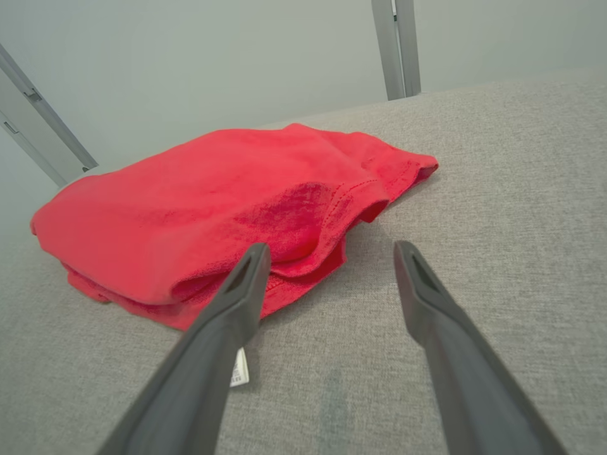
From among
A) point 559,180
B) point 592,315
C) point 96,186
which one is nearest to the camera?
point 592,315

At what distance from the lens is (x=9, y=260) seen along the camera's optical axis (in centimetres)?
37.4

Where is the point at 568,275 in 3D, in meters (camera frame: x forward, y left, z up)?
(0.138, -0.125, -0.023)

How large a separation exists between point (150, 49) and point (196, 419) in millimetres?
888

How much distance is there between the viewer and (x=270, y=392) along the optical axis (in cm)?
15.2

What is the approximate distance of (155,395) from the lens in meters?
0.058

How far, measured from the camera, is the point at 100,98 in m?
0.874

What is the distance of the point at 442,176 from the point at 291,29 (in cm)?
56.7

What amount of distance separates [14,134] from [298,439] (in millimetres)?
1134

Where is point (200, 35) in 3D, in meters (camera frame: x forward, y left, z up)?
(0.685, 0.227, 0.425)

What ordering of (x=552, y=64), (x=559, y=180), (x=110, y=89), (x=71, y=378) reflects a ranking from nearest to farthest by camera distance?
(x=559, y=180) → (x=71, y=378) → (x=552, y=64) → (x=110, y=89)

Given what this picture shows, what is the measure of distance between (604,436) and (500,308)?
0.056 metres

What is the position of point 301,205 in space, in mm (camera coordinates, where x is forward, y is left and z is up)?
(167, 1, 12)

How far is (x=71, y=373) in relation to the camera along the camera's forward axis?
0.678 ft

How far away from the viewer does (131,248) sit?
22.8cm

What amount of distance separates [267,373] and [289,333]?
22mm

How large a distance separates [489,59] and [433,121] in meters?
0.437

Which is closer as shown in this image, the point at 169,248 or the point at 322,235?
the point at 322,235

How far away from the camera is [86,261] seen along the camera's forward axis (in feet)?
0.761

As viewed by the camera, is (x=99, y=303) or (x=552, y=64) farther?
(x=552, y=64)

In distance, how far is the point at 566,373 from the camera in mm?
114

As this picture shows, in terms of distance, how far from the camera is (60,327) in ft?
0.794

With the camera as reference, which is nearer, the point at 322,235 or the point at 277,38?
the point at 322,235
